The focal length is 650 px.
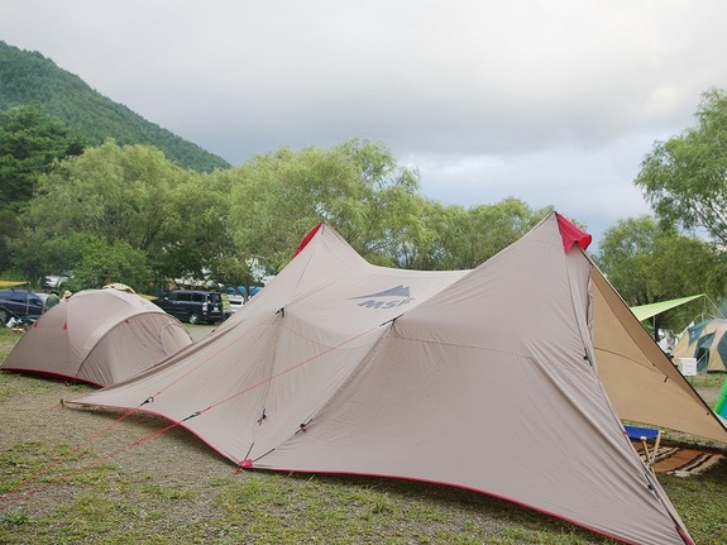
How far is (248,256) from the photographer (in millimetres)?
31377

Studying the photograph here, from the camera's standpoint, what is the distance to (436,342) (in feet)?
19.5

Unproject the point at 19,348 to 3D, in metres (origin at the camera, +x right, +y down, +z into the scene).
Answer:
(-6.09, 1.34, 11.67)

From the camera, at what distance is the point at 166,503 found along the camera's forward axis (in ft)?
16.2

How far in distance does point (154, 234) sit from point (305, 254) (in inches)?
1105

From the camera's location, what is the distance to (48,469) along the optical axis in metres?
5.69

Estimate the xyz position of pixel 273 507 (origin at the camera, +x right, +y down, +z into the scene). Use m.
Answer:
(-0.67, 1.76, 4.91)

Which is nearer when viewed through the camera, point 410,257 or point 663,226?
point 663,226

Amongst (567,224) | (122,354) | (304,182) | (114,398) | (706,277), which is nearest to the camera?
(567,224)

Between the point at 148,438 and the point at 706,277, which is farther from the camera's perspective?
the point at 706,277

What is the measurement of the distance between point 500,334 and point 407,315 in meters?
0.91

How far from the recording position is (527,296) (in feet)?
19.4

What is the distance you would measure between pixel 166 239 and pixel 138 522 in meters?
32.4

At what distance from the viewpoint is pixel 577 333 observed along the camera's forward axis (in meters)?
5.58

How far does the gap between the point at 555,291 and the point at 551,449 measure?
4.94 ft

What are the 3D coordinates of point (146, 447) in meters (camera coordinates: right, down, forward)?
(-2.23, 1.79, 6.75)

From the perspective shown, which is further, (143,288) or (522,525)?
(143,288)

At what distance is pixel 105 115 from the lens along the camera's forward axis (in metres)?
54.4

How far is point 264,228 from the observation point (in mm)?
27573

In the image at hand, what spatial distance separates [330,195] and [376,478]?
74.1ft

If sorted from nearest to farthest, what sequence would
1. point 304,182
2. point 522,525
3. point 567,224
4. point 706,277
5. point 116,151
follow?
point 522,525
point 567,224
point 706,277
point 304,182
point 116,151

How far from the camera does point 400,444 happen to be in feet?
18.1

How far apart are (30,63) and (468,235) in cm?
4175
